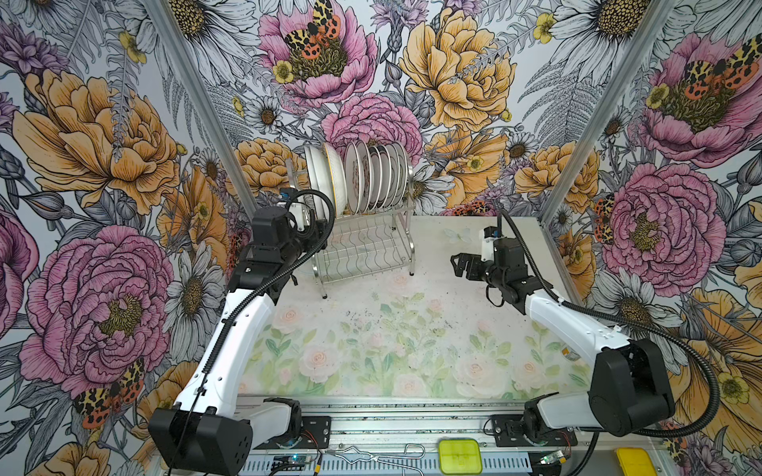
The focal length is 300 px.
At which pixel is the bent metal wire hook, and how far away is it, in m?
(351, 455), 0.727 m
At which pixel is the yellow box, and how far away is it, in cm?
(634, 461), 70.7 cm
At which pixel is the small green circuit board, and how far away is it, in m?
(285, 459), 0.725 m
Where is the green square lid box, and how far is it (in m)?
(457, 457), 0.705 m
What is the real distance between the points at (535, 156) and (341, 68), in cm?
70.9
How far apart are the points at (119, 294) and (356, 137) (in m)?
0.75
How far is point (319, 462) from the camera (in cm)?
71.5
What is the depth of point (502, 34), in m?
0.79
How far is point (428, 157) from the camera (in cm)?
106.5
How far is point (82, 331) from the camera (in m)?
0.56
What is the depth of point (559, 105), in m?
0.93
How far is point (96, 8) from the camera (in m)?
0.58
